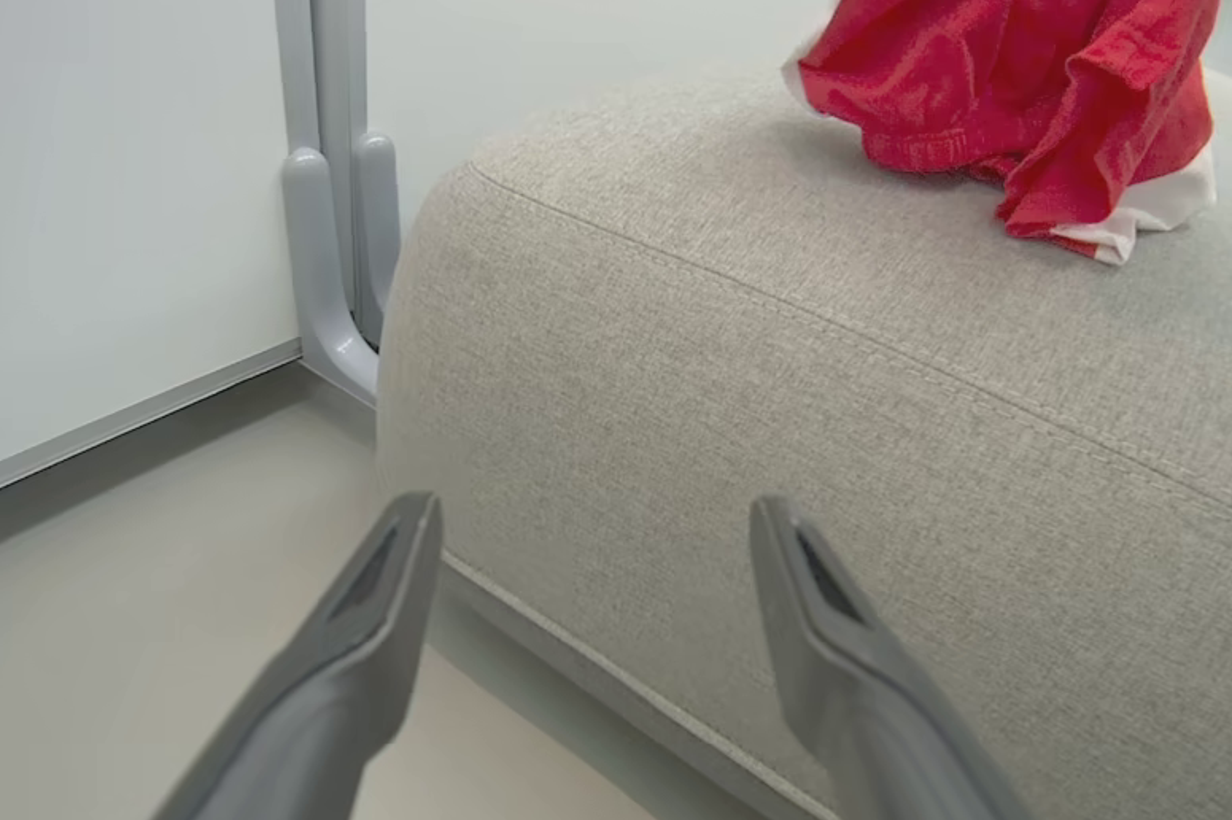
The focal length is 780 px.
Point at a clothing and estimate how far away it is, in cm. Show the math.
Pixel: (999, 54)
Edges: (787, 75), (1206, 98)
Size in the image = √((1206 − 787)² + (98 − 75)²) = 420 px
Real size ≈ 15.8 cm
Distance from the camera = focal length × real size ÷ size in the image = 780 × 15.8 ÷ 420 = 29.3 cm
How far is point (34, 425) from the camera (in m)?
0.497
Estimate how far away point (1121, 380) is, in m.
0.261
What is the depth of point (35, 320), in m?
0.466
